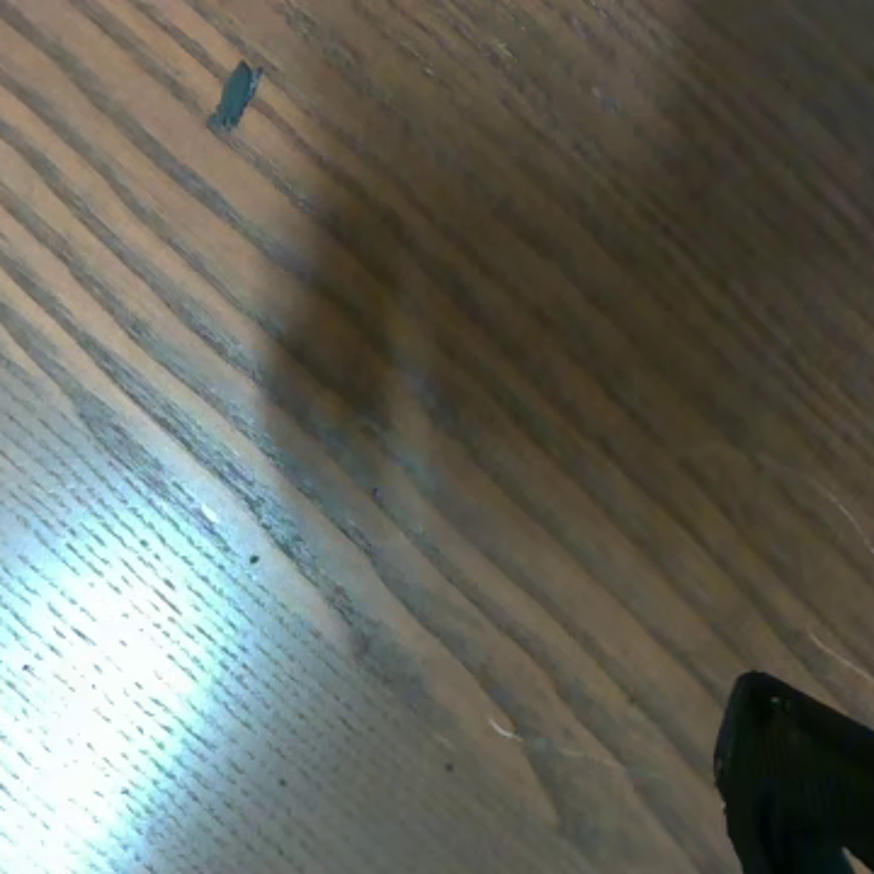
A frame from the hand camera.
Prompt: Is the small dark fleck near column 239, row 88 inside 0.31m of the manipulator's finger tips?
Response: Yep.

